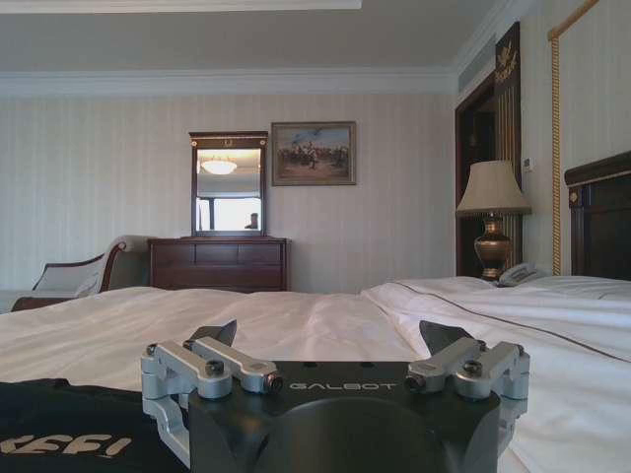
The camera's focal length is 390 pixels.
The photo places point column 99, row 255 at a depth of 12 feet.
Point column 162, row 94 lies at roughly 12 feet from the camera.
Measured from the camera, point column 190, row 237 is 10 feet away.
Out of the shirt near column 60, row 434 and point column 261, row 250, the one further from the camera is point column 261, row 250.
